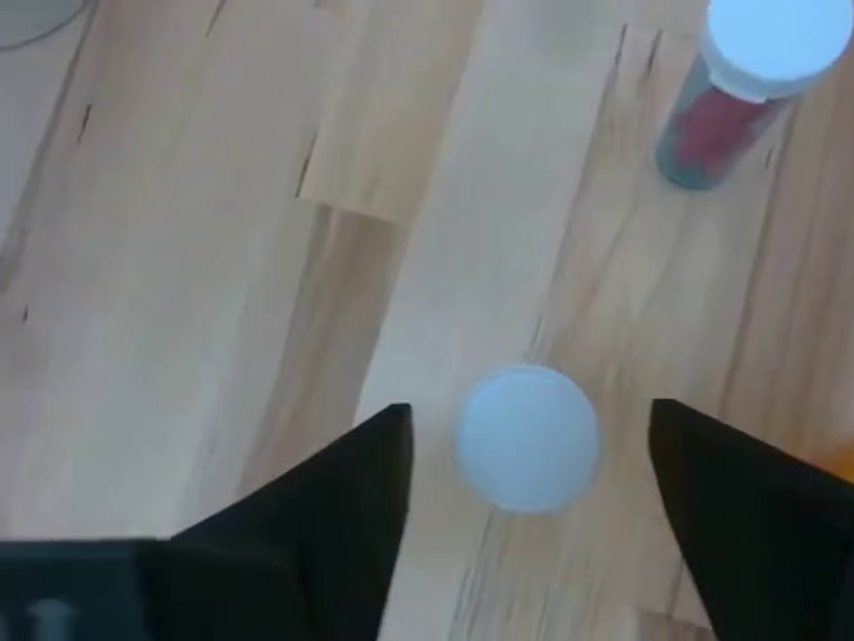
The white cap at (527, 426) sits 4 inches from the camera.
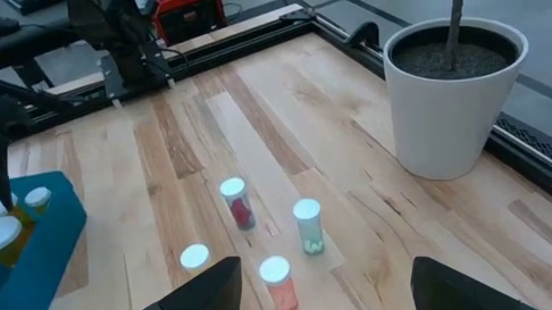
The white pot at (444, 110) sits 14 inches from the camera.
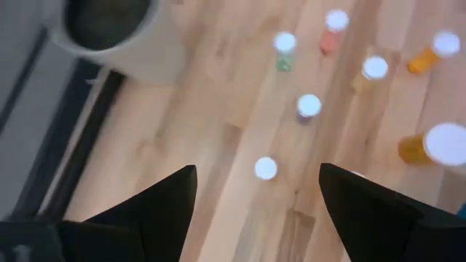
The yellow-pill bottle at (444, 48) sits 11 inches from the camera.
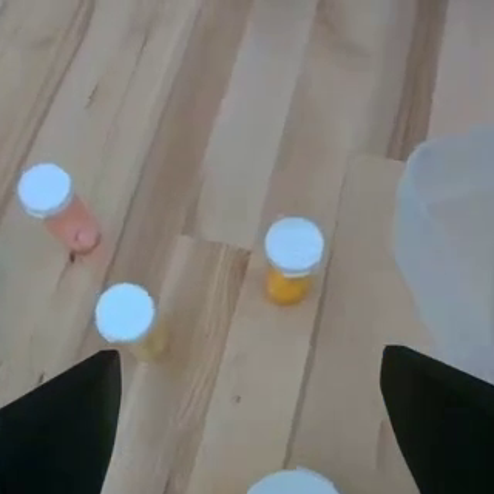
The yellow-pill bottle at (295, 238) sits 9 inches from the camera.
